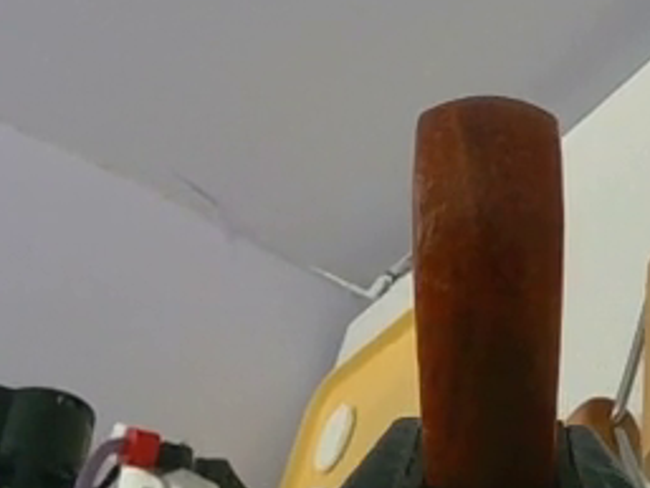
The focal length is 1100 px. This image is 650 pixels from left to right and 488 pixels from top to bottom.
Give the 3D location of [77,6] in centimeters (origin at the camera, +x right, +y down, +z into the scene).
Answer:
(-16.7, -16.4, 80.9)

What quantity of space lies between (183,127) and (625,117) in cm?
39.4

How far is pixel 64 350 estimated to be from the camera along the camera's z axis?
892 mm

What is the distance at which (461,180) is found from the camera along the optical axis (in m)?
0.100

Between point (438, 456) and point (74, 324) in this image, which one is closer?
point (438, 456)

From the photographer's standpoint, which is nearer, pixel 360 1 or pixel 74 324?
pixel 360 1

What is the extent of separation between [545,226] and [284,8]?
0.669 m

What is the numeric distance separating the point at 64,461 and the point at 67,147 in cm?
38.9

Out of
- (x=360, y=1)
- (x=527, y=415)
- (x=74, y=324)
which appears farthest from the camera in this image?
(x=74, y=324)

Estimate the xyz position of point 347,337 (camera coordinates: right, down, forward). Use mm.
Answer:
(23, 82, 962)

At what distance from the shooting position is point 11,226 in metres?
0.919

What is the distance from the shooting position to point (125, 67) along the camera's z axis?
2.785 ft

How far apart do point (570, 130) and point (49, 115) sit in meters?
0.441

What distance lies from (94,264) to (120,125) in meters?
0.115

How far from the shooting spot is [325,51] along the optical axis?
769mm

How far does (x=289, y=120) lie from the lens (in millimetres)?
842

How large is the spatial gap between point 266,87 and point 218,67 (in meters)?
0.036

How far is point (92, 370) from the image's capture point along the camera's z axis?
2.929 ft

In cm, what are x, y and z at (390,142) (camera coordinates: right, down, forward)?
(5.1, -7.5, 82.8)

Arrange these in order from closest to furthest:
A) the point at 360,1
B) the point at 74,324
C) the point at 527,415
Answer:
the point at 527,415 < the point at 360,1 < the point at 74,324

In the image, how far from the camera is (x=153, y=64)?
0.839 meters

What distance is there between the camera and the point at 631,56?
2.248 ft
